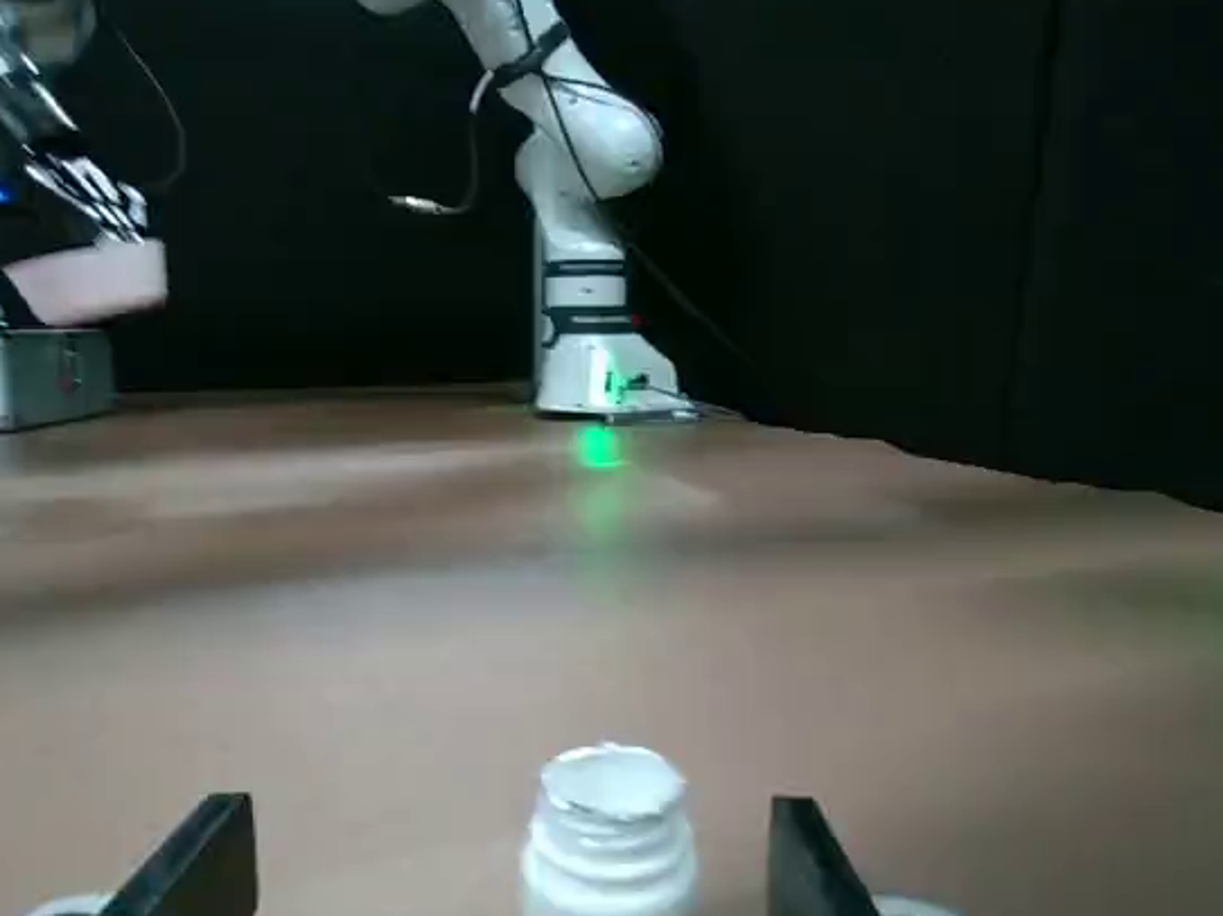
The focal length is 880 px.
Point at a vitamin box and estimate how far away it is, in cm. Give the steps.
Location: (610, 903)
Endpoints: (524, 897), (696, 897)
Size in the image = 696 - 524 = 172 px
True size ~ 3.2 cm
Depth = focal length * true size / size in the image = 880 * 3.2 / 172 = 16.4 cm
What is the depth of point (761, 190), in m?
1.140
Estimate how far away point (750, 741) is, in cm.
29.2
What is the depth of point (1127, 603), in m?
0.429
